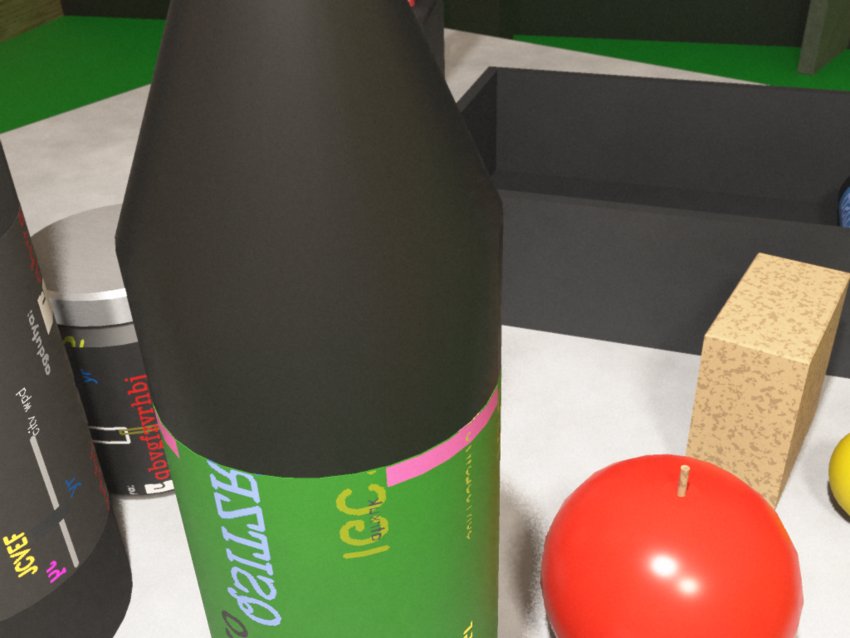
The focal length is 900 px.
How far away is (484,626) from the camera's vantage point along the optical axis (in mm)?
219

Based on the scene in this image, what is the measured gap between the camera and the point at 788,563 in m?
0.26

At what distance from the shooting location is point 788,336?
13.06 inches

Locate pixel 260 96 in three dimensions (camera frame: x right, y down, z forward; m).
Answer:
(-0.026, -0.035, 0.141)

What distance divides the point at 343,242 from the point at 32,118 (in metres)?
2.78

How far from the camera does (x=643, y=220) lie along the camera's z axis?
42.3 centimetres

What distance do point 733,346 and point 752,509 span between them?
81mm

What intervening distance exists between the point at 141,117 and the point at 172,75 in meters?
0.67

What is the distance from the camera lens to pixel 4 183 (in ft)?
0.81

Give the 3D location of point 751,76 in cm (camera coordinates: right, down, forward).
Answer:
(98.5, -73.0, 271.4)

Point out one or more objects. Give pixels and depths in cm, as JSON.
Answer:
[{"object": "box", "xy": [765, 370], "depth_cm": 32.9}]

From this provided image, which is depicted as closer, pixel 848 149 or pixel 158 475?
pixel 158 475

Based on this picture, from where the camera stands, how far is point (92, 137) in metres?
0.74

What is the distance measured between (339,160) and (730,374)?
0.776ft

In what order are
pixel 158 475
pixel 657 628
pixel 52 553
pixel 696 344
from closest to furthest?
1. pixel 657 628
2. pixel 52 553
3. pixel 158 475
4. pixel 696 344

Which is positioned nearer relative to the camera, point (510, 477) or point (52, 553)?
point (52, 553)

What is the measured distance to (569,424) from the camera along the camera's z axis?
41.0 cm

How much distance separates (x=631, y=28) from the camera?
3061 mm
